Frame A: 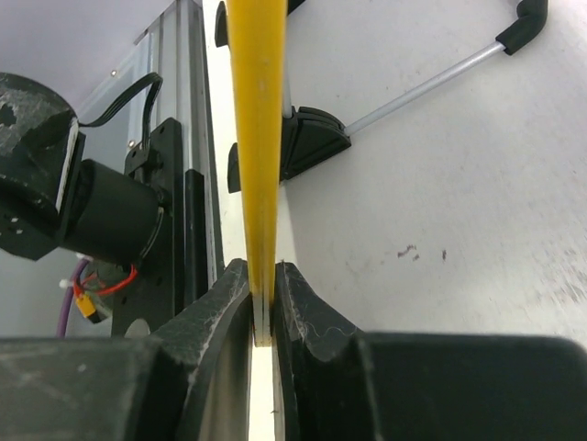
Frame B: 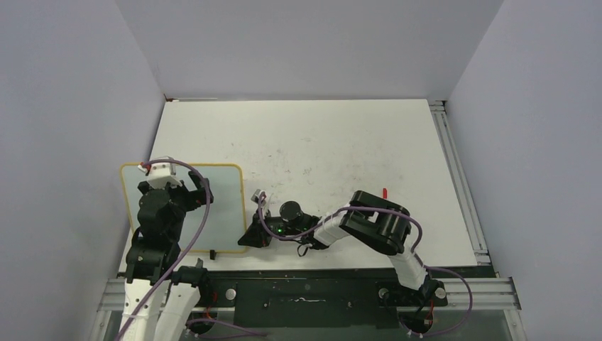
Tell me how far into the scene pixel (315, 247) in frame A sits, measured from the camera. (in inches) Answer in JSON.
{"answer_in": 8.1}

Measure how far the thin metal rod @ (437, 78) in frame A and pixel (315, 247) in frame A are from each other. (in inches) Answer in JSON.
{"answer_in": 4.0}

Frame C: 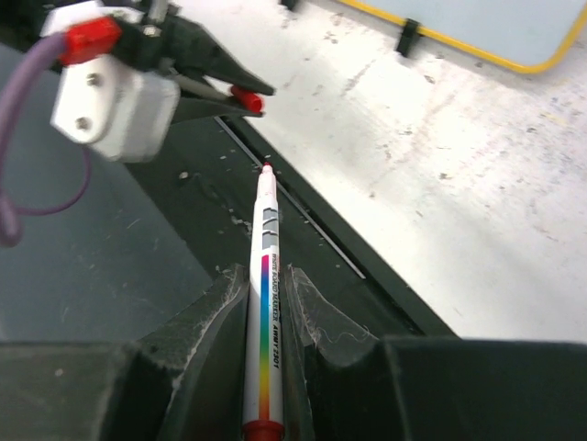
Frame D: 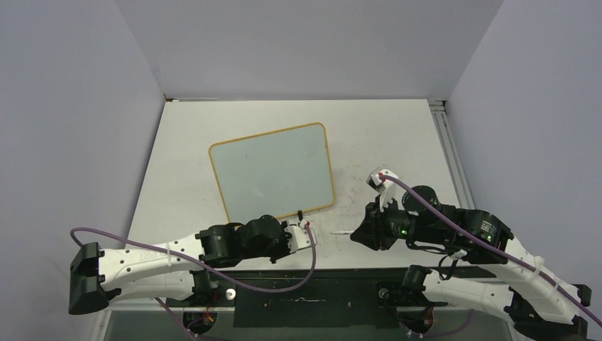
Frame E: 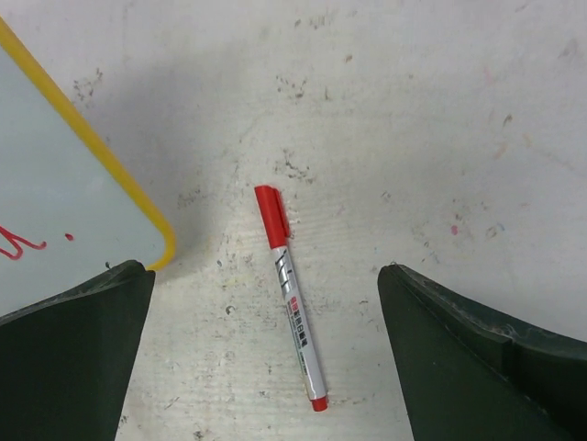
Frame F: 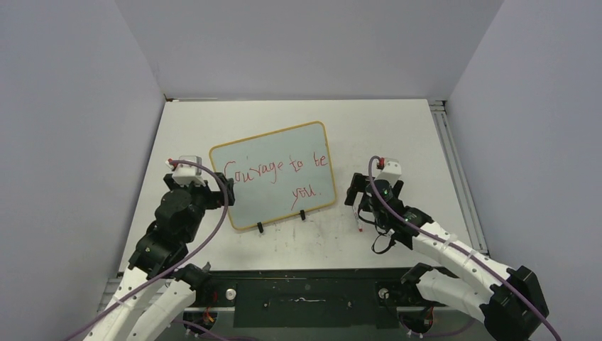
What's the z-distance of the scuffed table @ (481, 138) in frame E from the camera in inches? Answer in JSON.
{"answer_in": 9.7}

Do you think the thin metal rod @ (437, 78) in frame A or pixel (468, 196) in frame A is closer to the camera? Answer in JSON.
{"answer": "pixel (468, 196) in frame A"}

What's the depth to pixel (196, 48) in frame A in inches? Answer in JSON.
{"answer_in": 15.3}

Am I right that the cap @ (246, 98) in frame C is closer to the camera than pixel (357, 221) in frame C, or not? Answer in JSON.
{"answer": true}

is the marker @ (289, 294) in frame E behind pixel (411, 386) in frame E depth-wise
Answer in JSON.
{"answer": true}

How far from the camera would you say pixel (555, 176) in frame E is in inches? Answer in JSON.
{"answer_in": 9.4}

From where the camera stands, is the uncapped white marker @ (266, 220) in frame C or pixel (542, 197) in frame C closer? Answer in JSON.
{"answer": "uncapped white marker @ (266, 220) in frame C"}

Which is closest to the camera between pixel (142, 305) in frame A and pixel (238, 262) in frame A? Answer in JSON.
{"answer": "pixel (238, 262) in frame A"}

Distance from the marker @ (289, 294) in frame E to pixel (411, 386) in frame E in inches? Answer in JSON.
{"answer_in": 5.3}

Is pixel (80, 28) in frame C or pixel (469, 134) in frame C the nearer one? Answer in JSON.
{"answer": "pixel (80, 28) in frame C"}

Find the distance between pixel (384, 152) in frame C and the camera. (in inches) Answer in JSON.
{"answer_in": 16.0}

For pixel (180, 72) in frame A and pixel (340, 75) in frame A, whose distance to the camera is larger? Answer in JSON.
{"answer": "pixel (180, 72) in frame A"}

